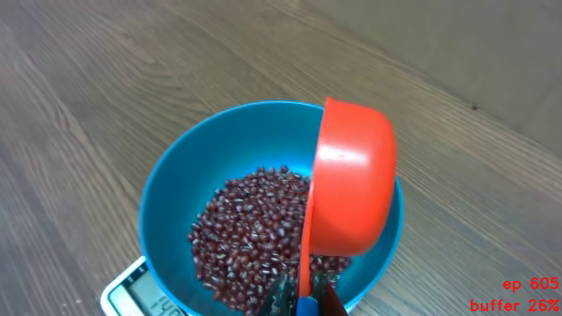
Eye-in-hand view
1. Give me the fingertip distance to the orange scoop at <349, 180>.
It's 3.8 centimeters.
